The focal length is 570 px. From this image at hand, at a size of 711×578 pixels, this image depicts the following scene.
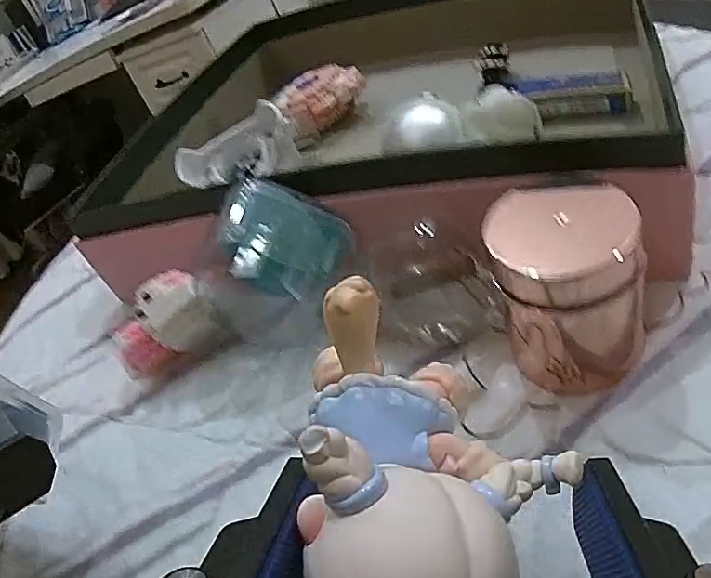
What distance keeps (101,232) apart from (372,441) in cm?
20.7

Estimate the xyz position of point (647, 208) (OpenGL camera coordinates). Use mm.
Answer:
(90, 27, -163)

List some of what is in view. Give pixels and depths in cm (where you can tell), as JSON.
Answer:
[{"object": "clear jar", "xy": [428, 286]}, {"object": "pink-and-blue figurine", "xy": [411, 528], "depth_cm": 8.2}, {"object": "pink block model", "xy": [322, 95], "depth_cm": 32.3}, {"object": "pink-and-white block toy", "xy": [169, 319], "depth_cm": 21.9}, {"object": "pink cylindrical tin", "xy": [564, 286], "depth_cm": 13.9}, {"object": "silver ball", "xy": [423, 123], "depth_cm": 22.1}]

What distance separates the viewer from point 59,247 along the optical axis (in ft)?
6.577

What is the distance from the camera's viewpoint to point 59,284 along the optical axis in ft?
1.133

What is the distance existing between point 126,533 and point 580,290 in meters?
0.175

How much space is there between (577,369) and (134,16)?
1.451 meters

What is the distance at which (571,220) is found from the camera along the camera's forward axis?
0.148 m

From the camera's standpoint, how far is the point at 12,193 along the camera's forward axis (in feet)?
5.489

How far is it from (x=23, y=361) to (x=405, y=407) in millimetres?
281

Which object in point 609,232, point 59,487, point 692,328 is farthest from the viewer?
point 59,487

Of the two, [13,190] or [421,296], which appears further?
[13,190]

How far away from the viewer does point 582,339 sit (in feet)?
0.492

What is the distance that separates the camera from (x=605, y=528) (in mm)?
83

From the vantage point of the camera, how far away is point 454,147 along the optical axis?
0.571 feet

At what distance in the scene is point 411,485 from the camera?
8.8 cm

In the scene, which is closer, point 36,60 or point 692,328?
point 692,328

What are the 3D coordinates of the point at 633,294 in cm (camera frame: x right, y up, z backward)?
(7.5, -0.1, -14.3)
